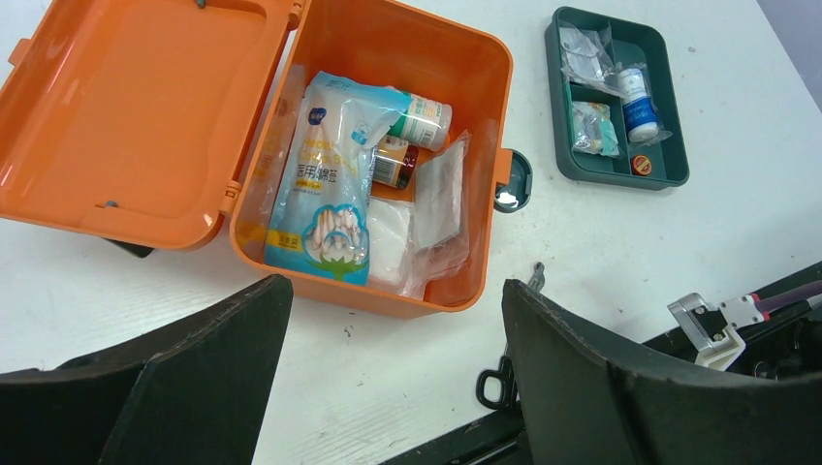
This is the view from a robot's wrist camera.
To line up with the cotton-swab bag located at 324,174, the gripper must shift left.
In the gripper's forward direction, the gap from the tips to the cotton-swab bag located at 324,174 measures 0.169 m.
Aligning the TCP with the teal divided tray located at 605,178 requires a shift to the right.
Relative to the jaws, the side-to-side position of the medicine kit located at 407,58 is 0.001 m to the right.
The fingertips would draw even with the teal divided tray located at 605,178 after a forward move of 0.251 m.
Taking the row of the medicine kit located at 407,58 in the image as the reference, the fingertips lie below it.
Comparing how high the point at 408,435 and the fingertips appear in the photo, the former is lower.
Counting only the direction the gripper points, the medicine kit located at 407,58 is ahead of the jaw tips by 0.264 m.
